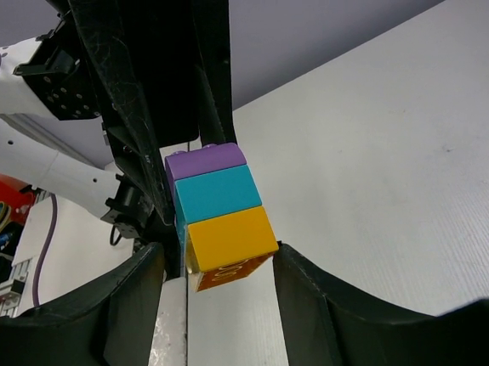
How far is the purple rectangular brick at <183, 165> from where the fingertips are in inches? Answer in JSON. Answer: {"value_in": 1.6}
